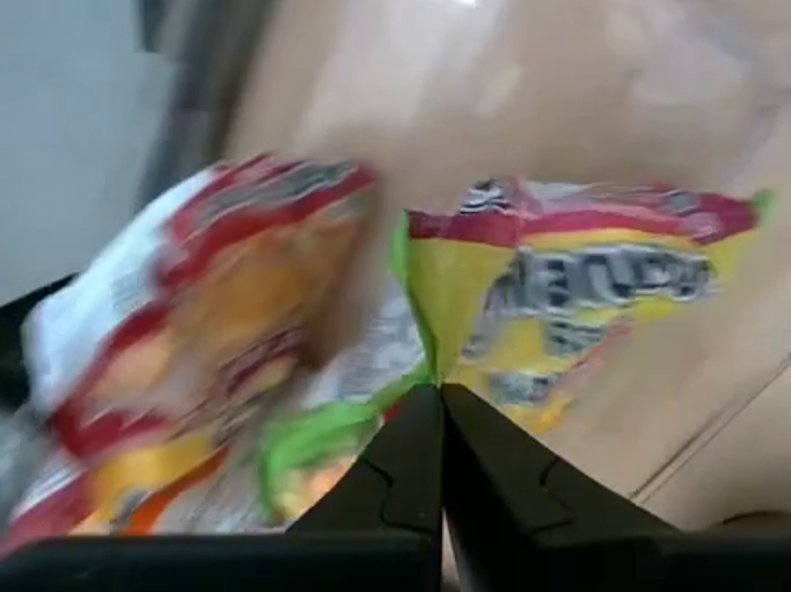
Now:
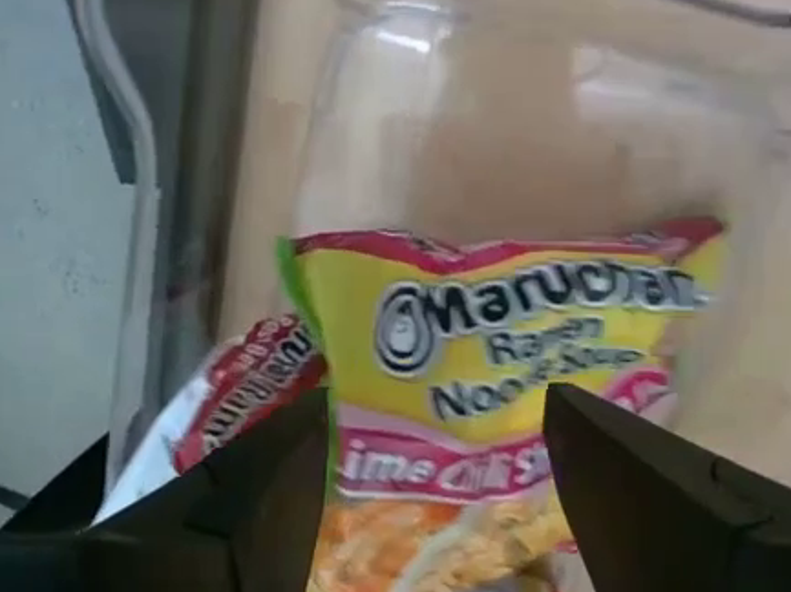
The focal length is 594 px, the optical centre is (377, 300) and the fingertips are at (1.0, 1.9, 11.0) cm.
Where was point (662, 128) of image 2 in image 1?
[672, 64]
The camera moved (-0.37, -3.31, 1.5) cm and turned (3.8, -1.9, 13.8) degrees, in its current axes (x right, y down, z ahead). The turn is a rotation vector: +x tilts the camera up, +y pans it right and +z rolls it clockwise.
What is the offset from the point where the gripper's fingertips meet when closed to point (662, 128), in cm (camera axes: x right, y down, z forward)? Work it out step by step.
In image 1: (672, 64)
Lens distortion: small
Corrected for the turn = (672, 64) rotated by (-3.8, 1.9, -13.8) degrees = (628, 41)
Shift in y = 41 - 128 = -87 px
Pixels from centre = 41 - 300 = -259 px
Depth = (focal length * move down - pixels from centre * move ahead) / shift = (594 * (-3.31) - (-259) * 1.5) / (-87) = (-1966.14 - (-388.5)) / (-87) = -1577.64 / (-87) = 18.1 cm
Right of the camera = (x - centre x) * depth / focal length = (662 - 377) * 18.1 / 594 = 8.7 cm
Down from the camera = (y - centre y) * depth / focal length = (128 - 300) * 18.1 / 594 = -5.2 cm
Offset = (right, down, depth) - fingertips = (8.7, -5.2, 18.1) - (1.0, 1.9, 11.0) = (7.7, -7.1, 7.1) cm
If I closed now, would that point be between the fingertips? no
